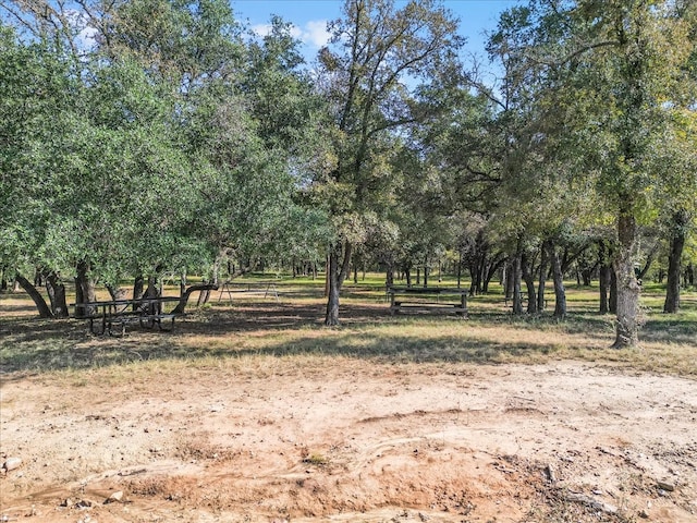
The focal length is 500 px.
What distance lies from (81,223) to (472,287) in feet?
92.8

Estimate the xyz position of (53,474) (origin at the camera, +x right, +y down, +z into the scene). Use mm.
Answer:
(-2695, 1948, 4562)

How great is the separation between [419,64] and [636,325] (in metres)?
9.50

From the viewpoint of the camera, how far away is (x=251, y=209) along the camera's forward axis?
10508mm

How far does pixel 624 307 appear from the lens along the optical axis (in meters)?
10.3

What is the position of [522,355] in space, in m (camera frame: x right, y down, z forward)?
(3.36, 1.82, 9.65)

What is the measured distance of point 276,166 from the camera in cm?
1102

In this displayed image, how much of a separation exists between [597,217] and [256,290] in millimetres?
24188

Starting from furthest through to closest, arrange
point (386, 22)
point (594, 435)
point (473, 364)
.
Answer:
point (386, 22) > point (473, 364) > point (594, 435)

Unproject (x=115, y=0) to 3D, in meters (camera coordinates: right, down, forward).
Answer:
(-6.57, -7.37, 14.09)

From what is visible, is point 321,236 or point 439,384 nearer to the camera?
point 439,384

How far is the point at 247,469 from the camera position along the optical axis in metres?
4.52

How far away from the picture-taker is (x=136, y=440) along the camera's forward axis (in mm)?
5156

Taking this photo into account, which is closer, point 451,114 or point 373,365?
point 373,365

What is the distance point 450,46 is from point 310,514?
564 inches

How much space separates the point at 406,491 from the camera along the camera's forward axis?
4.09 metres

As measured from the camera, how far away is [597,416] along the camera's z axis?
5.64 meters

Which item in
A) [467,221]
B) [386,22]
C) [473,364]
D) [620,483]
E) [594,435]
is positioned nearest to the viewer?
[620,483]

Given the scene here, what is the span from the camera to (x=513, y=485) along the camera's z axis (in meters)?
4.11

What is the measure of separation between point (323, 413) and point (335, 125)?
10.9 meters

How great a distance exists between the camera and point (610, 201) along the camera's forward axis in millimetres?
9773

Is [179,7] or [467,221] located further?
[467,221]

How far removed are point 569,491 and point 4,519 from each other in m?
4.39
